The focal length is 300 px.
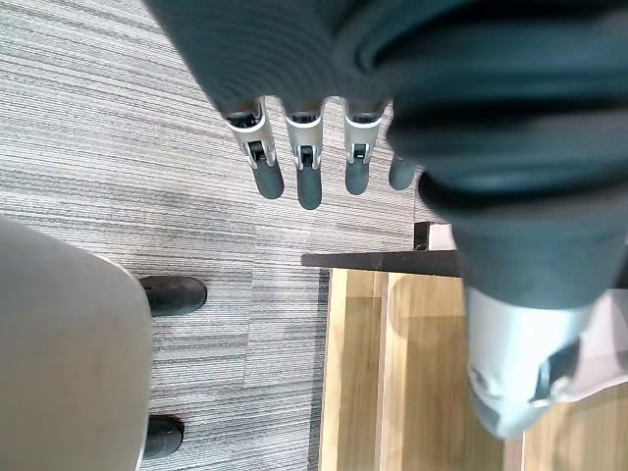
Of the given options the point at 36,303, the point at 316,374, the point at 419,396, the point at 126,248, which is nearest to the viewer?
the point at 36,303

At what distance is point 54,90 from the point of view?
1.456ft

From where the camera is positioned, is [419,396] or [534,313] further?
[419,396]

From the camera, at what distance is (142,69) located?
49.0 centimetres

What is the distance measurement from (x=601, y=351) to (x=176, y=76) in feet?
2.11

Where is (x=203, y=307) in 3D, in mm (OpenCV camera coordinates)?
(-209, 114, 520)

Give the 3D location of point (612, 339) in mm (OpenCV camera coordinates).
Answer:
(182, 60, 182)

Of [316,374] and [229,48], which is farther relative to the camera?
[316,374]

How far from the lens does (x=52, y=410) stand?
0.13 meters

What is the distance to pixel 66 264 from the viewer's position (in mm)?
163

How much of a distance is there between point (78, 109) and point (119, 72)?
0.289 feet

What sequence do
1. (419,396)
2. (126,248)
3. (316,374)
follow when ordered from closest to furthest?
1. (419,396)
2. (126,248)
3. (316,374)

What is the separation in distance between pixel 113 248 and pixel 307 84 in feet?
1.69

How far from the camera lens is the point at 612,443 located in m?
0.23

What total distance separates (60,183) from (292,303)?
1.385 ft

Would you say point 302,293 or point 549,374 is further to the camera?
point 302,293

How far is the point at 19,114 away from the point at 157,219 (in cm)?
23.5

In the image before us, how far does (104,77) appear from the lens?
1.539ft

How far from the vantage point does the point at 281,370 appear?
0.57 m

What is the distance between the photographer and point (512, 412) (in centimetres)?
7.0

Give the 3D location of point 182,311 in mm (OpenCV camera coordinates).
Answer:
(-228, 112, 481)

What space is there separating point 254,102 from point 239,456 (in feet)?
2.08

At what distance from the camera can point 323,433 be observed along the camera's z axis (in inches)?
20.02
